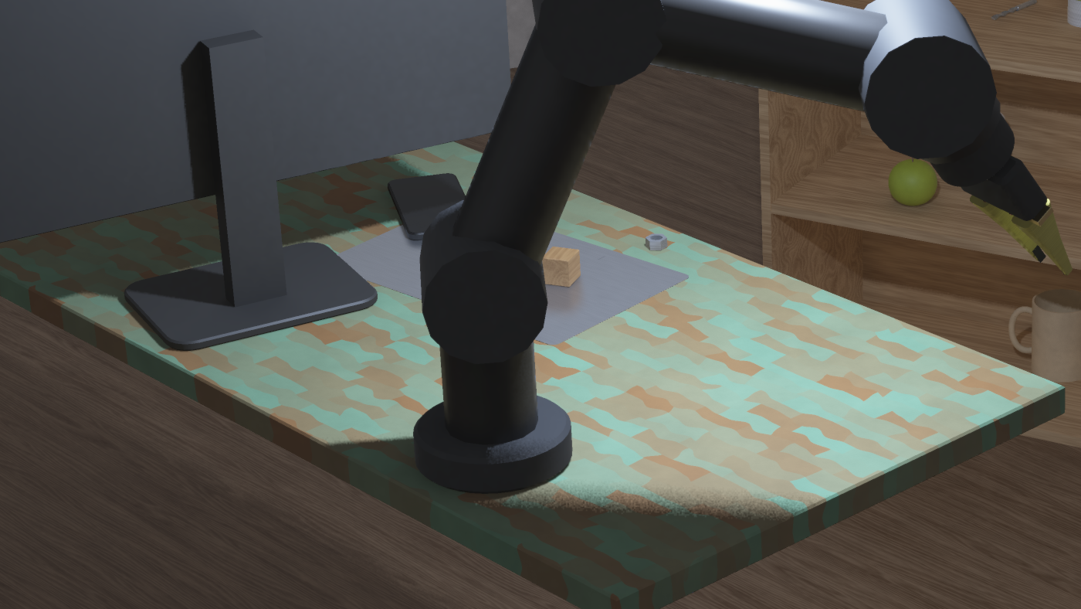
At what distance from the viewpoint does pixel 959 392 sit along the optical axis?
2975 mm

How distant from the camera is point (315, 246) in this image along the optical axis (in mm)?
3331

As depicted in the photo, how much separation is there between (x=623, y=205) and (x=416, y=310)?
251.5 cm

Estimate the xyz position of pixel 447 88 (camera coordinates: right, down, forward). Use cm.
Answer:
(-9.3, -21.5, 325.3)

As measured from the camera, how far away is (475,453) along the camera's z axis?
2838 mm

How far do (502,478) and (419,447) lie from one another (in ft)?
0.274

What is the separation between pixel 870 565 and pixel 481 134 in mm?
1415

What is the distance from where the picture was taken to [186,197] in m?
3.169

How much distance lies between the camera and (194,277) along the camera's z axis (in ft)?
10.753

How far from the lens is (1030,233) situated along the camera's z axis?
2.772 m

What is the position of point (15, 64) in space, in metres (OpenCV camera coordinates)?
(-0.490, -0.223, 3.042)

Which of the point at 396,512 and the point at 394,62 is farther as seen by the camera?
the point at 396,512

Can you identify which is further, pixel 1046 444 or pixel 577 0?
pixel 1046 444

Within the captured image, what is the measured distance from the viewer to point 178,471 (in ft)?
15.942

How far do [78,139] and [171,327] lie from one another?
209 millimetres

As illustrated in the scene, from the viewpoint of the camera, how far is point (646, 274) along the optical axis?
3249 mm

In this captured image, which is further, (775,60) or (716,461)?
(716,461)
